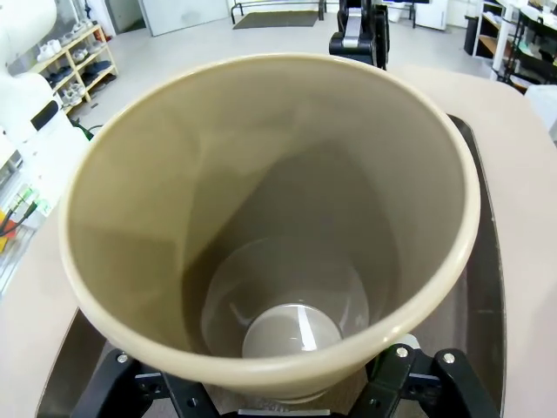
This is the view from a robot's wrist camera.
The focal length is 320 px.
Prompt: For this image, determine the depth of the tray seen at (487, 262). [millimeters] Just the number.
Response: 189

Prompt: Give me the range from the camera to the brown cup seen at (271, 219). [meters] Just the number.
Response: 0.145

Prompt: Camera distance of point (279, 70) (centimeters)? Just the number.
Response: 10.4

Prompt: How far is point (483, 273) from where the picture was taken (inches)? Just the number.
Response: 7.5

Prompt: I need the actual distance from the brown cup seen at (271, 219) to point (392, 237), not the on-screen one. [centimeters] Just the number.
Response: 5.6

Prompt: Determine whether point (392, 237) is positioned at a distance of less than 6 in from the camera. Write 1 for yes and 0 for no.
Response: 1

